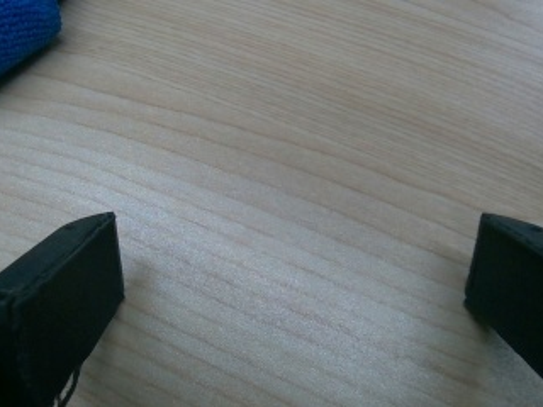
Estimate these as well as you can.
**Question:** What's the distance from my viewpoint to the spot at pixel (x=321, y=273)? Answer in centimeters. Leave out the unit.
**Answer:** 10

**Question:** Does the spot at pixel (x=408, y=161) sit beyond the 20 centimeters mark from the camera? Write 1 for yes and 0 for no.
**Answer:** 0

**Question:** Can you tell how far the spot at pixel (x=229, y=155) is from the camera? Answer in centimeters. Leave out the unit.
**Answer:** 12

**Question:** Determine whether the spot at pixel (x=357, y=200) is positioned at a distance of less than 4.7 centimeters from the camera. Write 1 for yes and 0 for no.
**Answer:** 0

**Question:** what's the real distance the spot at pixel (x=408, y=161) to the spot at pixel (x=229, y=155)
Answer in centimeters. Leave out the unit.
**Answer:** 6

**Question:** Judging from the image, how far is the spot at pixel (x=321, y=273) from the spot at pixel (x=124, y=204)? Answer in centimeters. Leave out the unit.
**Answer:** 6

**Question:** please estimate depth for the spot at pixel (x=0, y=61)
Answer in centimeters. Leave out the unit.
**Answer:** 12

